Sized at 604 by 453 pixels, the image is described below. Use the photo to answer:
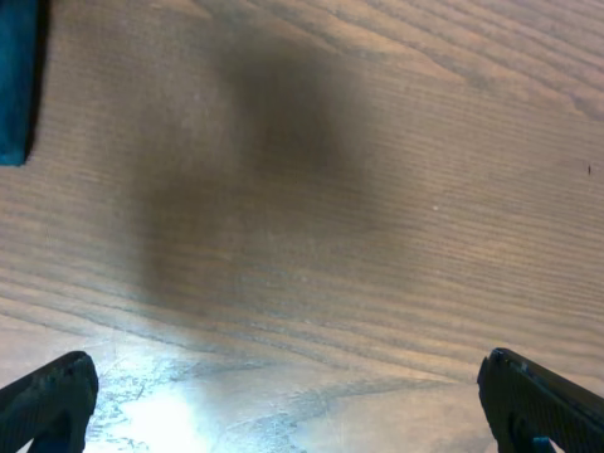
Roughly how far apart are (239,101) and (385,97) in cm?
8.7

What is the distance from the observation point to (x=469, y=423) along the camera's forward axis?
23.2 centimetres

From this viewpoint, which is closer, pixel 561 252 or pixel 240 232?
pixel 240 232

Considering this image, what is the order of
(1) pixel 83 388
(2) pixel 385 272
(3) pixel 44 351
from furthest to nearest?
(2) pixel 385 272 > (3) pixel 44 351 > (1) pixel 83 388

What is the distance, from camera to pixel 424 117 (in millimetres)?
249

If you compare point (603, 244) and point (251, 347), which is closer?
point (251, 347)

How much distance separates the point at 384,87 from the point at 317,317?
0.462 feet

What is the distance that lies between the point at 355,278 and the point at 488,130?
129 millimetres

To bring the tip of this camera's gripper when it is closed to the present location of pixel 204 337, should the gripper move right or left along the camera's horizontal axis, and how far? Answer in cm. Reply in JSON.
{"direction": "left", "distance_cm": 4.6}

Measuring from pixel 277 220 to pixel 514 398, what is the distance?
15.4 centimetres

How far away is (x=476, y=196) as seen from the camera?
250 mm

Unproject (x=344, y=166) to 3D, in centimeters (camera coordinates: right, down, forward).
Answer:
(2.4, -3.4, 23.4)

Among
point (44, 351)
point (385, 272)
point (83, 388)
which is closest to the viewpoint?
point (83, 388)

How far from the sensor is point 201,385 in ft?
0.666

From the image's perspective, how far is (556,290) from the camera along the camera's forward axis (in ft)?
0.837

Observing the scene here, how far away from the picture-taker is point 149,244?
0.205 meters

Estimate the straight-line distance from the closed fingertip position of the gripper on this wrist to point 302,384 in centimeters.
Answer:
12.9

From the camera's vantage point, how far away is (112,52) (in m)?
0.213

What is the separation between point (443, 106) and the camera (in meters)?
0.253

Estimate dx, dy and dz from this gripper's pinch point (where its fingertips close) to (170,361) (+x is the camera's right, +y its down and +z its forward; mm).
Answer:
(-62, 33, 106)

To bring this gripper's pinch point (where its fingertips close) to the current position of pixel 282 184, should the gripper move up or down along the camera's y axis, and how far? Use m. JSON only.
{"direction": "up", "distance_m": 0.057}

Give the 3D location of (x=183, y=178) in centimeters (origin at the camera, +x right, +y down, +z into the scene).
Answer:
(-6.3, -2.5, 21.3)

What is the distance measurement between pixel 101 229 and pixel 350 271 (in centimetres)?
13.2

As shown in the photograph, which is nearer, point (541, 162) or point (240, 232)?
point (240, 232)

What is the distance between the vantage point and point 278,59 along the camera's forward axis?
0.764 ft

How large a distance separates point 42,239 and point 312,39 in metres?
0.182

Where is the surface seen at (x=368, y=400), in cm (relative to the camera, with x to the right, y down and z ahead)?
(3.6, 9.4, 22.1)
